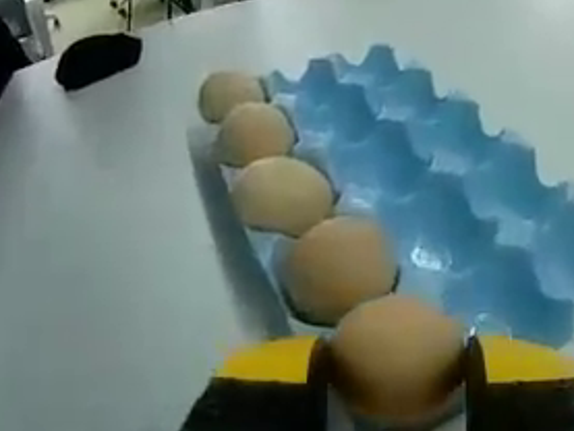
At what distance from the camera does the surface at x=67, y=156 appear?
30.9 centimeters.

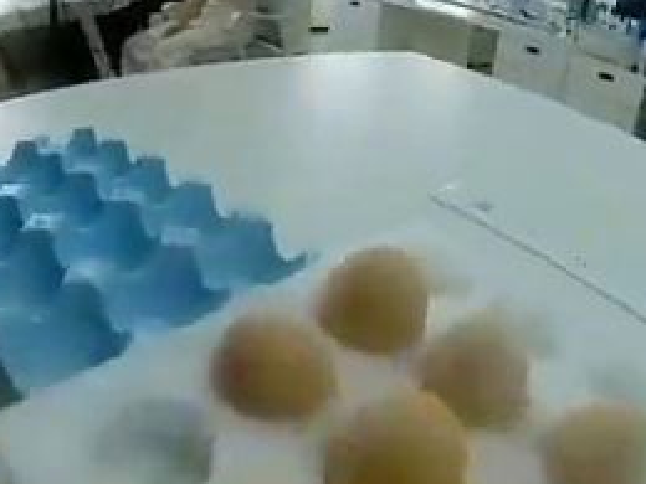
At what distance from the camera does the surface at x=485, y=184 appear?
43.0 centimeters.

